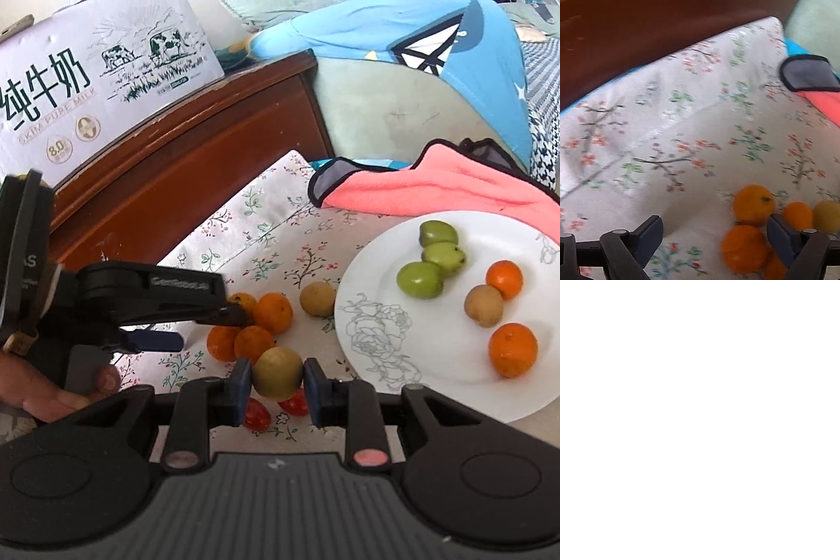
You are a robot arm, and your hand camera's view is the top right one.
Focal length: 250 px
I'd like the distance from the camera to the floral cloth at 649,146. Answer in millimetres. That's 206 millimetres.
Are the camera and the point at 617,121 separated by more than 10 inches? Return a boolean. False
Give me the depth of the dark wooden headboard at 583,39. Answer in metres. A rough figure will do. Maybe 0.15 metres.
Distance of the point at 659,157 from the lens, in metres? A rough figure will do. Close to 0.20 metres.
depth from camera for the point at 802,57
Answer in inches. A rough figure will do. Close to 12 inches.
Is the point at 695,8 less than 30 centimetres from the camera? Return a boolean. True
